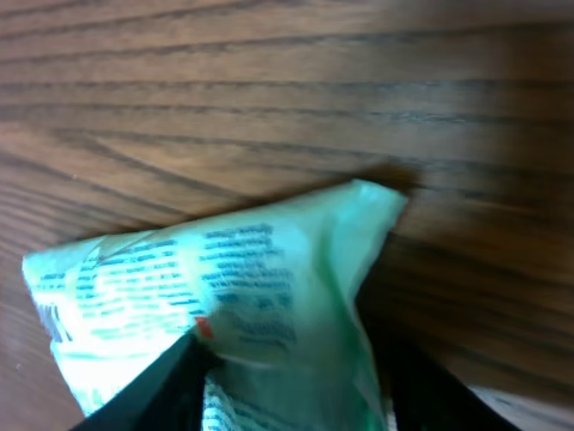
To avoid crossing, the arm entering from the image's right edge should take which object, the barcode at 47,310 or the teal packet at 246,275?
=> The teal packet.
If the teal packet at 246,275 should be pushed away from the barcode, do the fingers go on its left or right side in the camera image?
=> Left.
